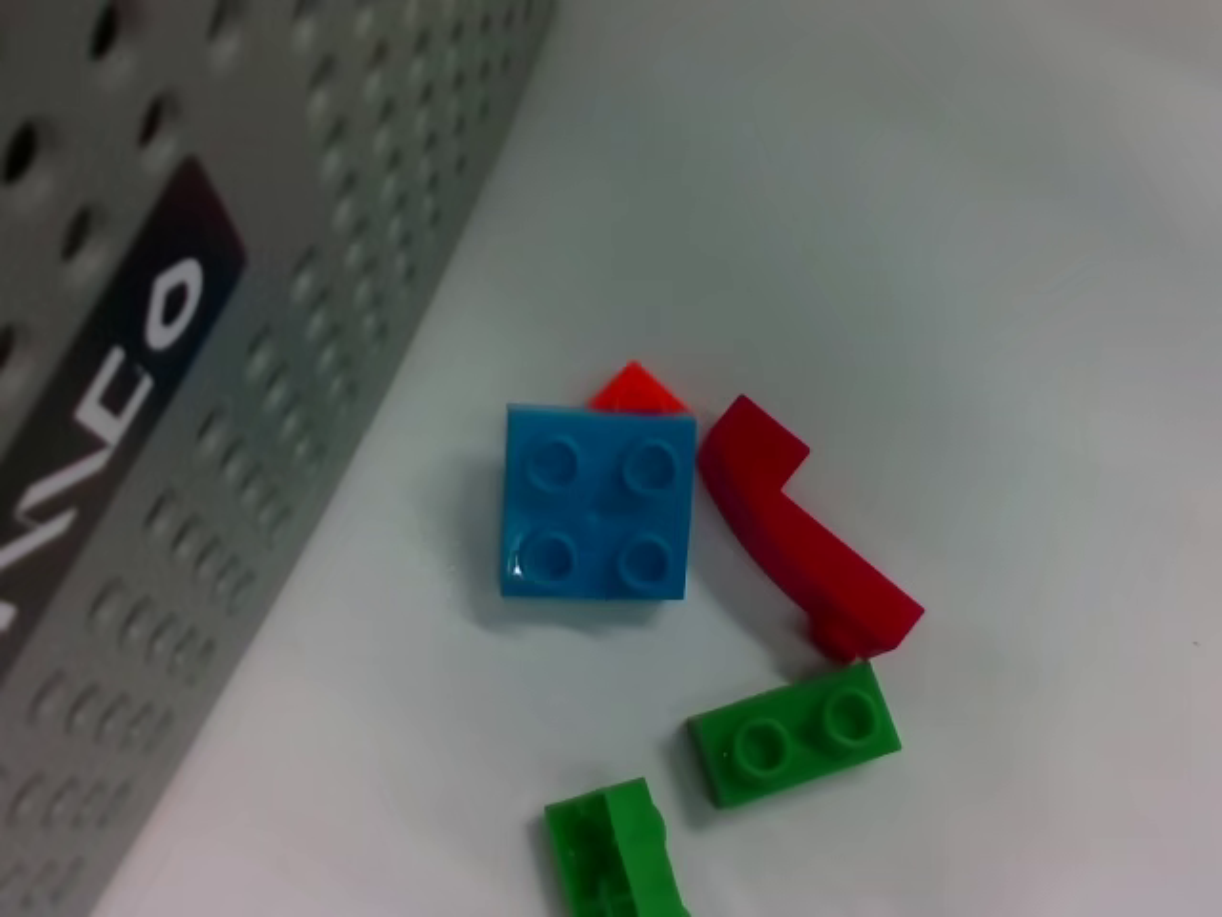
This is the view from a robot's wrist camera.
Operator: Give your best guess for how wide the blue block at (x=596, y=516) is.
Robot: 30 mm.
